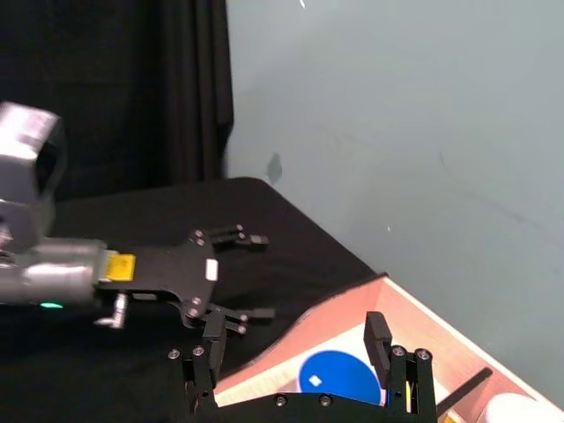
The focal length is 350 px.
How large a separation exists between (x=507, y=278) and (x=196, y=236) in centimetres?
34.4

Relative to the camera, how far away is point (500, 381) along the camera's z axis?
0.243m

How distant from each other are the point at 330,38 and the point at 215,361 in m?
0.551

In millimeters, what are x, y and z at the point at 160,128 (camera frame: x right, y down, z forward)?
(-311, -219, 905)

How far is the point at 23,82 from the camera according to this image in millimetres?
669

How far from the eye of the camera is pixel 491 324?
41.2 centimetres

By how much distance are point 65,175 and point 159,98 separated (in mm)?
290

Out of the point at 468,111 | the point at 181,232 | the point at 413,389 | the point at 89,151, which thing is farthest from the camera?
the point at 89,151

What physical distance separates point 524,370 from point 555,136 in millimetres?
259

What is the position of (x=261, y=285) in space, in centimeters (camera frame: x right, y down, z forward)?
(-2.7, 10.8, 50.4)

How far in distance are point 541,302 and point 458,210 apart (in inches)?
5.05

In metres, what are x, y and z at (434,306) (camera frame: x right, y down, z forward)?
(0.216, 0.131, 0.480)

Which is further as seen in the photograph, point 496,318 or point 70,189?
point 70,189

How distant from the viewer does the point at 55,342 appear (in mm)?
387

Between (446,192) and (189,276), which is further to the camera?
(446,192)

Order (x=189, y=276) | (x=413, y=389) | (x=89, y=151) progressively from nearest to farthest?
(x=413, y=389) < (x=189, y=276) < (x=89, y=151)

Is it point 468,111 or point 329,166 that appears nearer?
point 468,111

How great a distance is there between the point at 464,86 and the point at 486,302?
0.254 meters

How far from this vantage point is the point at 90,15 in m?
0.703

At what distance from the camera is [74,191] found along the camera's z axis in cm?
80.1

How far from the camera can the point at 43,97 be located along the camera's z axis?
69.8 cm

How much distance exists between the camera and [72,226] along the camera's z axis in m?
0.591

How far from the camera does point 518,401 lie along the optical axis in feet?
0.522
